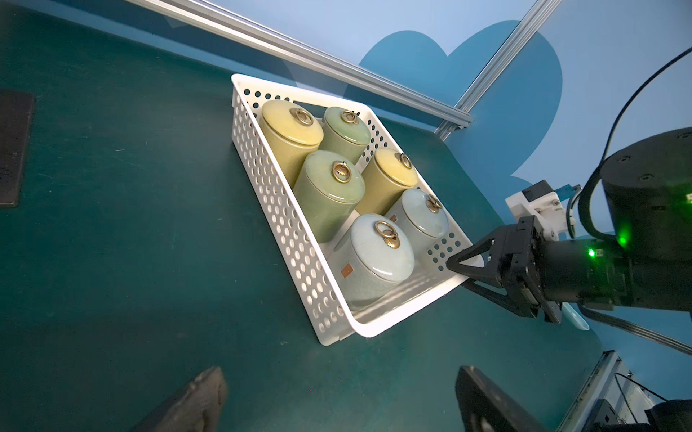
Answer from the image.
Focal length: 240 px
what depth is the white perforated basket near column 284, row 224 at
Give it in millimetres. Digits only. 260
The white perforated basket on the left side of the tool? yes
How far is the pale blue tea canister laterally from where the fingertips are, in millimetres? right 101
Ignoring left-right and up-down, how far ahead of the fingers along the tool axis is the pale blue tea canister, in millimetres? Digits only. 214
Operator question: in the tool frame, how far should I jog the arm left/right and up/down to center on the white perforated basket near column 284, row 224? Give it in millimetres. left 62, then down 23
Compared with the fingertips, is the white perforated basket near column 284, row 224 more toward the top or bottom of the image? top
